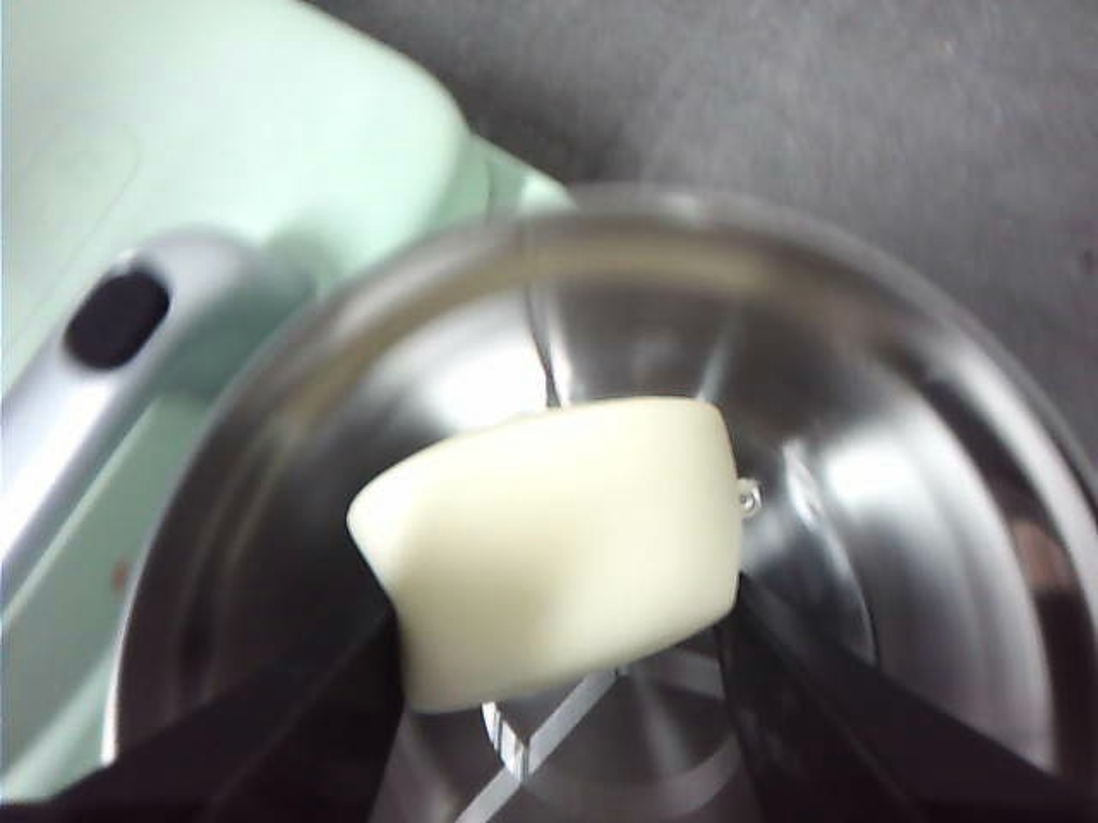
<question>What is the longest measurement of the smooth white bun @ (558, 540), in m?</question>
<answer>~0.050 m</answer>
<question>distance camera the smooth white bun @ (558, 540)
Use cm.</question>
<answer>~10.4 cm</answer>
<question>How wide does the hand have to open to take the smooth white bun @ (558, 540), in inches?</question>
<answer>~1.4 in</answer>
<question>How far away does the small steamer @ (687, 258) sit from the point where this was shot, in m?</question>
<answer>~0.127 m</answer>
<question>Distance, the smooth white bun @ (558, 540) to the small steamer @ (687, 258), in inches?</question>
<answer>~2.1 in</answer>
